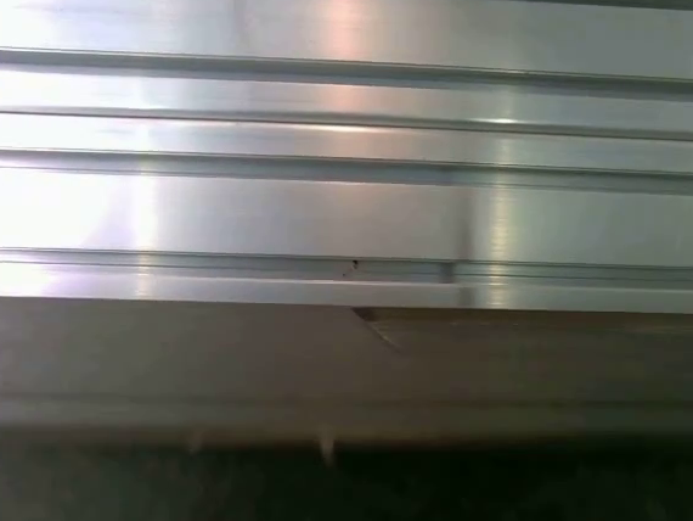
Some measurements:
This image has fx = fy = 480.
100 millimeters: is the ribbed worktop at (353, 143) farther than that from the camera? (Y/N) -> Y
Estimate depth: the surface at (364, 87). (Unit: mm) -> I'd say 201 millimeters.
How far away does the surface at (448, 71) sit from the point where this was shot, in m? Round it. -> It's about 0.20 meters away.
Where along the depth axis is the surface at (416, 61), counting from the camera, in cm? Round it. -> 20 centimeters or so.
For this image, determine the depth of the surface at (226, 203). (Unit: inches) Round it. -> Roughly 8 inches.
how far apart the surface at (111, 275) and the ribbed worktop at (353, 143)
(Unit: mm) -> Close to 121 millimeters.
